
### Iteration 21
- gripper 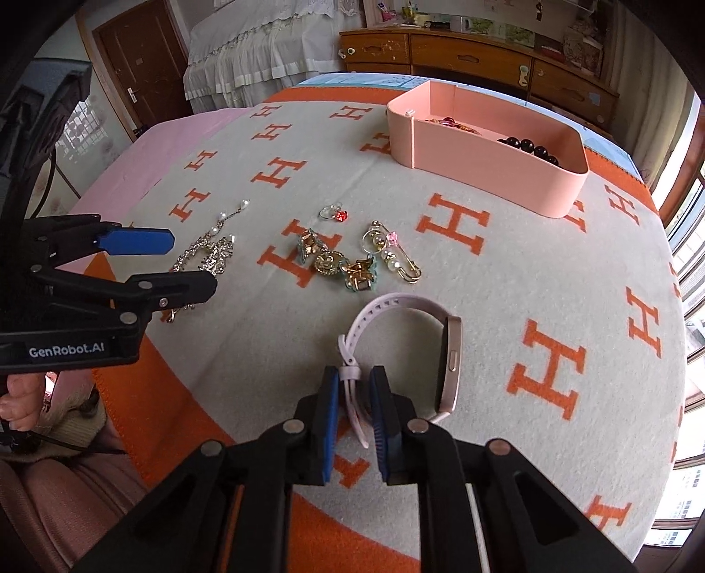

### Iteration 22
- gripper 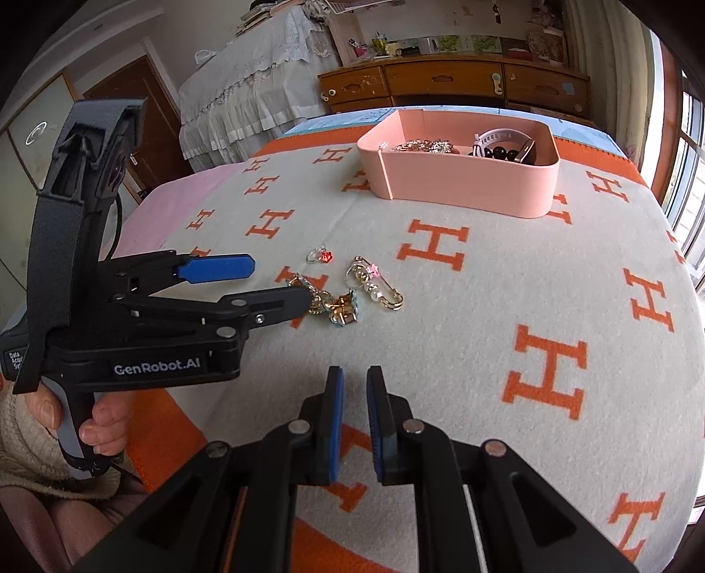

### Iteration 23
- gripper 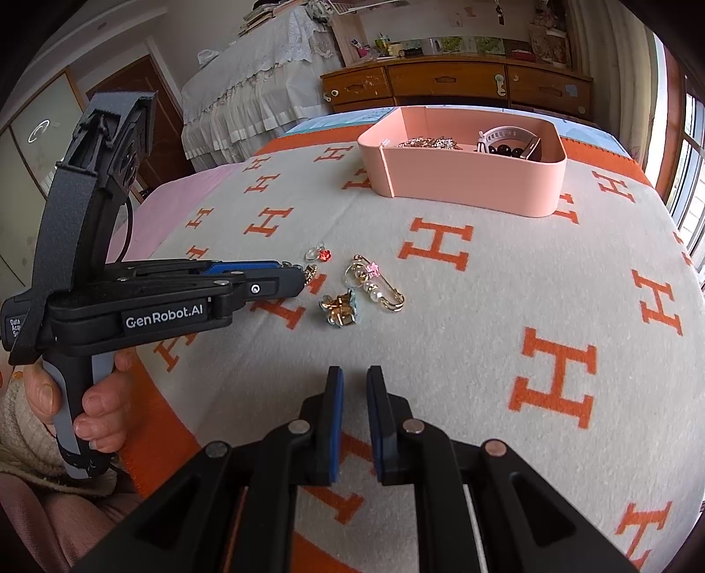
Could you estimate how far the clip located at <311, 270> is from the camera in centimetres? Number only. 19.1
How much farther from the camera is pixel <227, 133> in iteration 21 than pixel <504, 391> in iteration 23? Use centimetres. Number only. 22.7
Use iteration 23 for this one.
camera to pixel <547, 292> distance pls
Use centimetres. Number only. 12.7
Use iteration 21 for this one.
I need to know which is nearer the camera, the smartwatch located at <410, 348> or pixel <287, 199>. smartwatch located at <410, 348>
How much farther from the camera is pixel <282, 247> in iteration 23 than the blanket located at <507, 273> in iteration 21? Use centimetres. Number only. 7.4
